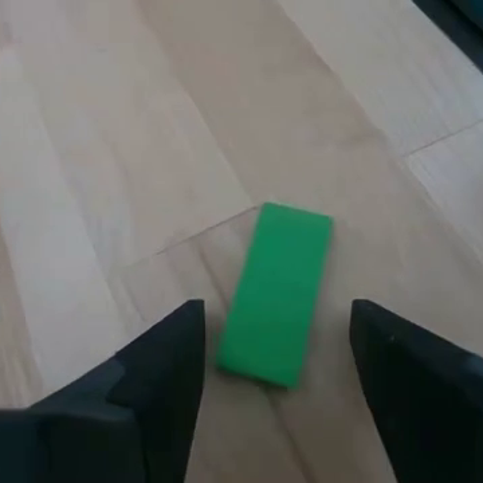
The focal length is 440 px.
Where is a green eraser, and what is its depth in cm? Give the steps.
Location: (275, 311)
Endpoints: (254, 379), (297, 208)
Apparent span = √((297 − 254)² + (379 − 208)²) = 176 px
Physical span ≈ 4.5 cm
Distance = focal length × physical span / apparent span = 440 × 4.5 / 176 = 11.2 cm
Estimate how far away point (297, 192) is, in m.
0.126
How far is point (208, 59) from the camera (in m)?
0.148
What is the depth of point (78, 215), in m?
0.125
